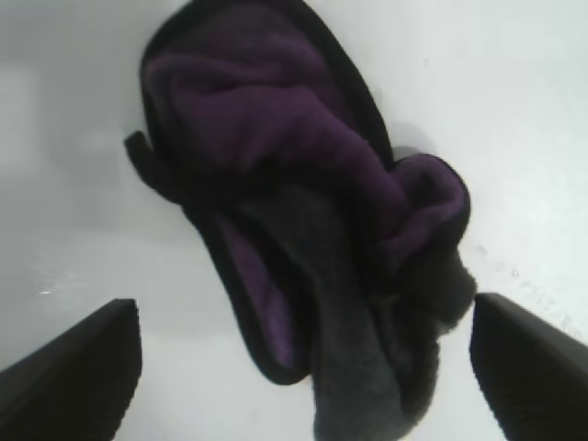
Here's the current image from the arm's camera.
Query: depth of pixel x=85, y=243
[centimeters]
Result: 17.6 cm.
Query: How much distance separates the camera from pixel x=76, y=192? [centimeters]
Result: 17.3 cm.
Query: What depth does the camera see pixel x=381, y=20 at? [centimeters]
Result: 15.8 cm.
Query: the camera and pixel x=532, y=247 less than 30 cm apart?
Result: Yes.
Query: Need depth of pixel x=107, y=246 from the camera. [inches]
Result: 6.9 in.
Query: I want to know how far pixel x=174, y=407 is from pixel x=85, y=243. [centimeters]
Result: 7.1 cm.
